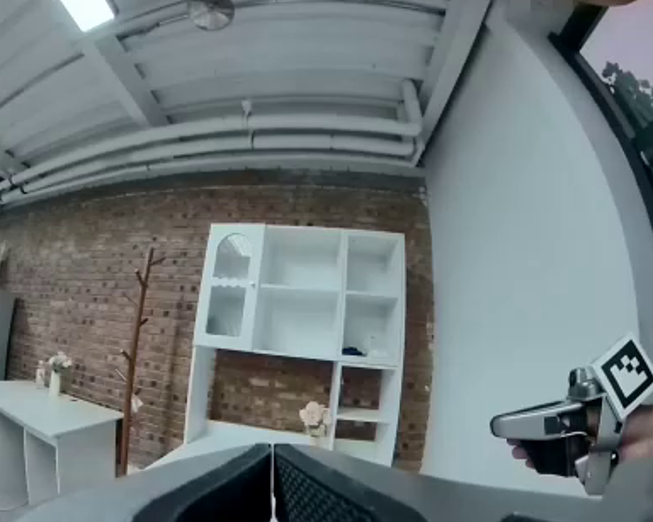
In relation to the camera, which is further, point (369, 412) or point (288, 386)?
point (288, 386)

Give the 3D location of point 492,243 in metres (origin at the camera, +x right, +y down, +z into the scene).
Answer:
(0.766, -0.104, 1.161)

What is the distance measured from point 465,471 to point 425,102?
2.054 metres

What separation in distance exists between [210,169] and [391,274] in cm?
146.9

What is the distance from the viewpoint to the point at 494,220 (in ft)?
3.817

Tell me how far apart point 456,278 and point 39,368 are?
2.851 m

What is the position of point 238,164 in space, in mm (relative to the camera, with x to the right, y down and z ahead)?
(-606, -728, 1810)

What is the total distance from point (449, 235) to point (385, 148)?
0.637 metres

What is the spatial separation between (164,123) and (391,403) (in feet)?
7.724

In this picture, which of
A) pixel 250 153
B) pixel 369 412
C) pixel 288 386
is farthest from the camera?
pixel 250 153

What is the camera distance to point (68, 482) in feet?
1.789

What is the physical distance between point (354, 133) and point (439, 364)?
1496 mm

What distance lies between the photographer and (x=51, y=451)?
0.658 m

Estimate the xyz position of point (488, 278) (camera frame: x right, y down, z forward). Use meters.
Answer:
(0.751, 0.050, 1.149)

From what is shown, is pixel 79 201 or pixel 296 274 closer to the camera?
pixel 296 274

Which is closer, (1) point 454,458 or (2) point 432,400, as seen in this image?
(1) point 454,458

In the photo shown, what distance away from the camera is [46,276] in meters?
1.407

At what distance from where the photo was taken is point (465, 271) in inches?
52.97

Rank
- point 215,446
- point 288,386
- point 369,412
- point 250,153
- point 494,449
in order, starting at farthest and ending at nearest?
point 250,153
point 288,386
point 369,412
point 215,446
point 494,449

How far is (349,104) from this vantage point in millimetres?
1788

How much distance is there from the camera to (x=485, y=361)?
1.046 metres

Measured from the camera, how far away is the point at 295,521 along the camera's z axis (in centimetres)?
6.8

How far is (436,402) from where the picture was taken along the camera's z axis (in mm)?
1328
